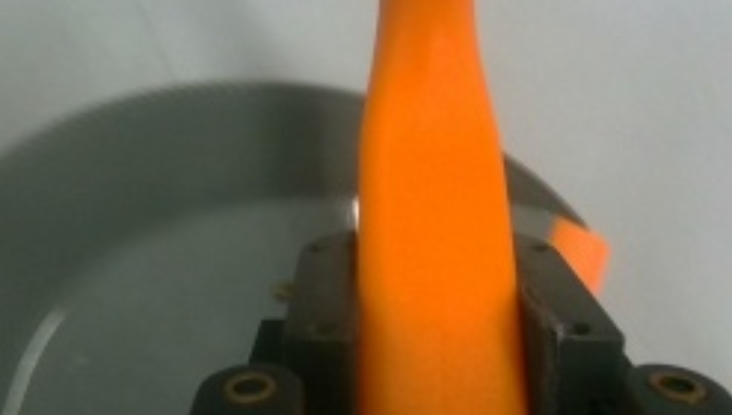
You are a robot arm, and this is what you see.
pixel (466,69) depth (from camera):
10.5 centimetres
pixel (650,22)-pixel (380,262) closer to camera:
pixel (380,262)
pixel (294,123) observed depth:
17.6 centimetres
